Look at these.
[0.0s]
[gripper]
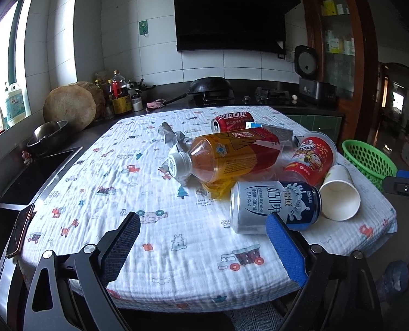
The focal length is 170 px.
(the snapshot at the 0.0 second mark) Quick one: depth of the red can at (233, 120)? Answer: Roughly 0.442 m
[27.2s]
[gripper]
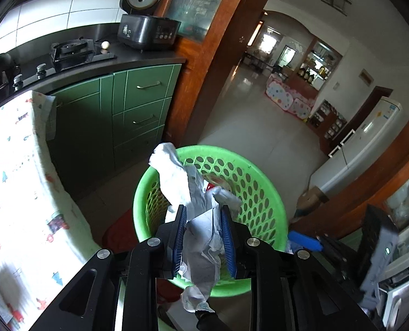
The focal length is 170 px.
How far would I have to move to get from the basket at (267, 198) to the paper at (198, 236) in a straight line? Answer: Roughly 0.257 m
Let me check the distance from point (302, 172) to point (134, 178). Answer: Roughly 1.975 m
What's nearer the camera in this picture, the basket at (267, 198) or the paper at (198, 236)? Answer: The paper
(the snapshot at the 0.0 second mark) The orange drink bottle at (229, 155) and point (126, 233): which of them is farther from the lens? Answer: The orange drink bottle at (229, 155)
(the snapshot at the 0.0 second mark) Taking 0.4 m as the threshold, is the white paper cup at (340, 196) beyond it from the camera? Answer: No
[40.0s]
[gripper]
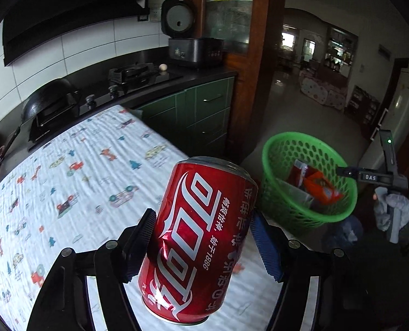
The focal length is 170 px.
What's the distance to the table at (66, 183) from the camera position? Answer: Roughly 0.245 m
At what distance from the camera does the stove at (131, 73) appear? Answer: Roughly 0.674 m
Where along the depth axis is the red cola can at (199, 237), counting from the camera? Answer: Roughly 0.081 m
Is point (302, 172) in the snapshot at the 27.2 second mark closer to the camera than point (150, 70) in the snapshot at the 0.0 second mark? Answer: No
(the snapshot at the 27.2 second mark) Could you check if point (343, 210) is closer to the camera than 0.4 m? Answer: No
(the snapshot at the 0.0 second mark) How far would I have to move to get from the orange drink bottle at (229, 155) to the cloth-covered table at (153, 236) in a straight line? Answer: Roughly 0.156 m
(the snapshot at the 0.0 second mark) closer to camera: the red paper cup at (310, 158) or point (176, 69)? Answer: The red paper cup at (310, 158)
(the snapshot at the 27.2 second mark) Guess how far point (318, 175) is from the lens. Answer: Roughly 1.646 m
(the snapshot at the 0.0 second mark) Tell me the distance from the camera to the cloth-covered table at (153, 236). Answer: Roughly 0.216 m
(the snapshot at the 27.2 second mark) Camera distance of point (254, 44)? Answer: Roughly 4.188 m
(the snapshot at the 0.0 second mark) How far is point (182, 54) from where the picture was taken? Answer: Roughly 1.115 m
